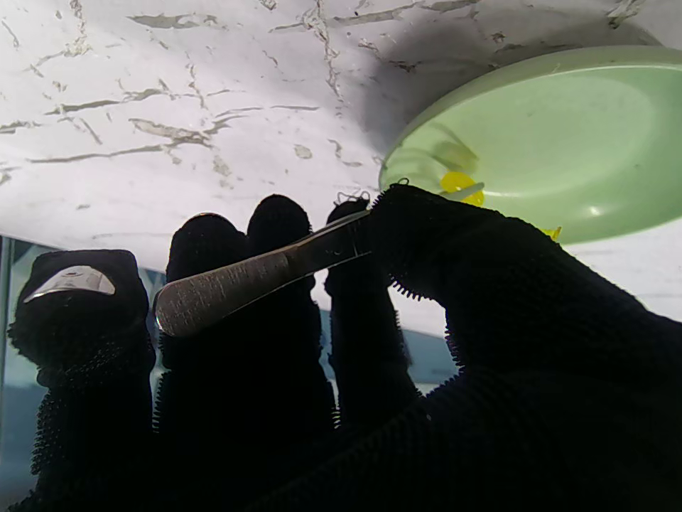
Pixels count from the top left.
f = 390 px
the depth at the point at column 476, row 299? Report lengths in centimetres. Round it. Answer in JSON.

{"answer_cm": 7}

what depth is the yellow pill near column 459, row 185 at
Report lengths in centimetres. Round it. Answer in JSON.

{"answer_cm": 15}

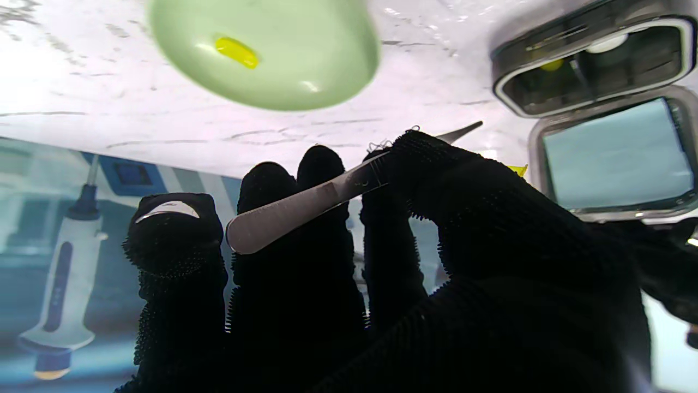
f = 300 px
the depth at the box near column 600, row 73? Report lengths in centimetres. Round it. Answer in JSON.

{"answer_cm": 15}

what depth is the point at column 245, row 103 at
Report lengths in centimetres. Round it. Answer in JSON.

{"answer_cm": 18}

